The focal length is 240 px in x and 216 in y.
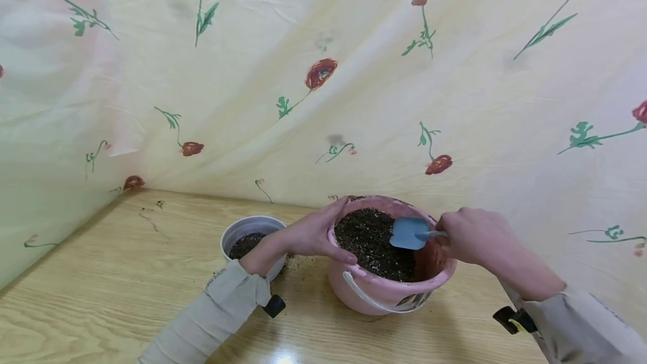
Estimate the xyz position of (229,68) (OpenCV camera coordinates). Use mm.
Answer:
(-172, -254, 481)

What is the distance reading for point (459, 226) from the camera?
320 mm

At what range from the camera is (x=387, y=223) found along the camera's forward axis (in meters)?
0.50

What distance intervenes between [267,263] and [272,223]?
6.67 inches

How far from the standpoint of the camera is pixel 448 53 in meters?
0.43

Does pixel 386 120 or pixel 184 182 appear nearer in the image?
pixel 386 120

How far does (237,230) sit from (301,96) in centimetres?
33.9

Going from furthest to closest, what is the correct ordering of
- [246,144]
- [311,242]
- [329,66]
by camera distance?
[246,144] > [329,66] > [311,242]

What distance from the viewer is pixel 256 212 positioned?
2.247 ft

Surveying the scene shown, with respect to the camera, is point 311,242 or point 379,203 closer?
point 311,242

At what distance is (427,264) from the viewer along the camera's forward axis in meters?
0.44

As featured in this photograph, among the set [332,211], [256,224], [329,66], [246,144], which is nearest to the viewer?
[332,211]

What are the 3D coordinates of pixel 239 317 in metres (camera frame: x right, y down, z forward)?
(-0.101, 0.200, 0.319)

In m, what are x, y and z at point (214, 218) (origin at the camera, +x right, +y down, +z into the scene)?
(-0.272, 0.109, 0.644)

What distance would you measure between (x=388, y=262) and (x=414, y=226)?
0.09 m

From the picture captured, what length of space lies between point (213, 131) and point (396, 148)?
0.44 metres

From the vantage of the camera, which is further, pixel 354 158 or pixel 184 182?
pixel 184 182

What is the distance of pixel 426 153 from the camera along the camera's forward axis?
0.56 meters

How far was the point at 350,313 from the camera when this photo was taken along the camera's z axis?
462mm

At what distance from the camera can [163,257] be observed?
531 millimetres

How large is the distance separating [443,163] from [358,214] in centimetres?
26.2

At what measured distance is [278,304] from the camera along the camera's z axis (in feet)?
1.19

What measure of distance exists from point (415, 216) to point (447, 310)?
8.84 inches
